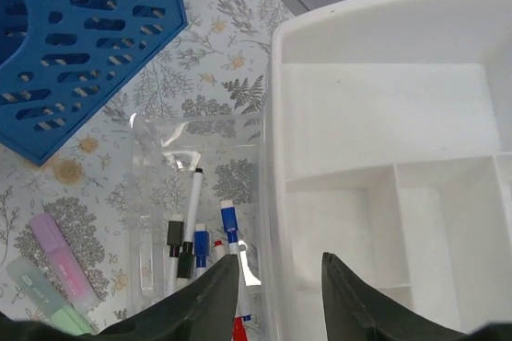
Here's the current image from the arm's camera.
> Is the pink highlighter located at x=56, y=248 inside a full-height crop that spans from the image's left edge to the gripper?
yes
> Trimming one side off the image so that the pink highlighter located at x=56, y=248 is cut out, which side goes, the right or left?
left
